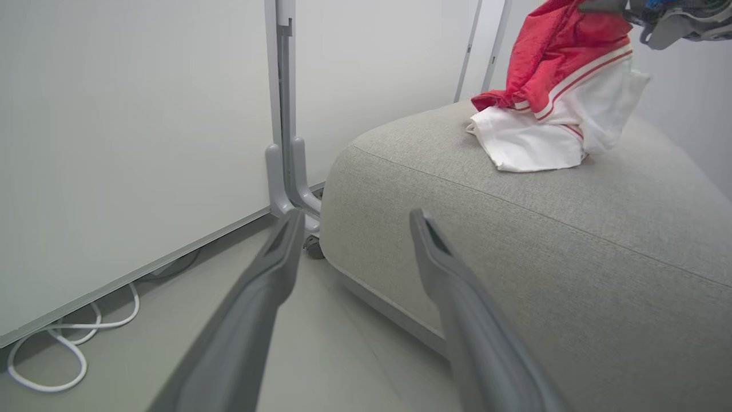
The grey post seen at (283, 142) lies at roughly 68.7 cm from the camera.
The distance from the camera to the clothing seen at (560, 74) comes out to 34.7 cm.
The distance from the camera to the pale wall panel seen at (114, 142) is 40.3 cm.
The point at (450, 86) appears at a camera distance of 134.2 cm.
Comparing how far the point at (239, 40) and the point at (473, 56) are from the camera, the nearer is the point at (239, 40).
The depth of the point at (479, 188) is 32.5 cm.
The camera is separated from the point at (328, 274) by 63.4 cm.
By my estimate, the point at (211, 117) is 51.2 cm from the camera.
